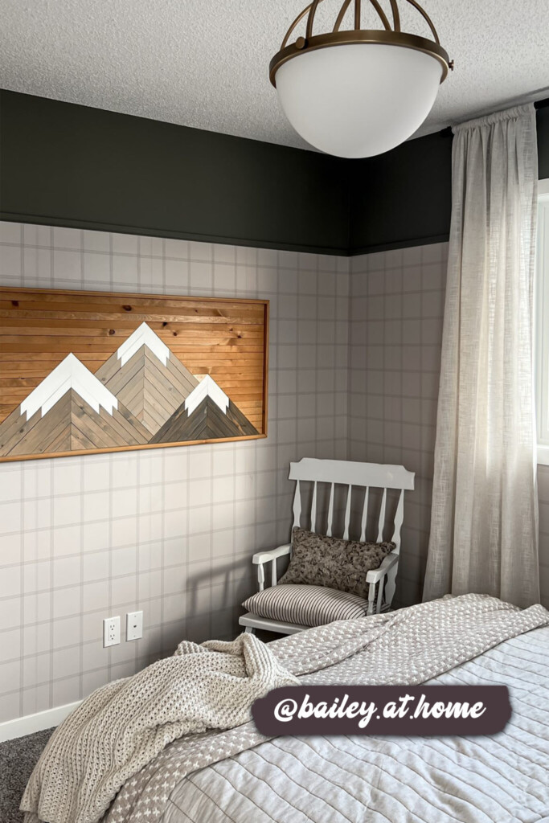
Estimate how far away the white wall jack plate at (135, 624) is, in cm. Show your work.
Opposite edges: (134, 611), (134, 640)
Physical span ≈ 13.1 cm
Span in the image = 640 − 611 = 29 px
Focal length ≈ 720 px
Distance from the camera = focal length × physical span ÷ span in the image = 720 × 13.1 ÷ 29 = 325.2 cm
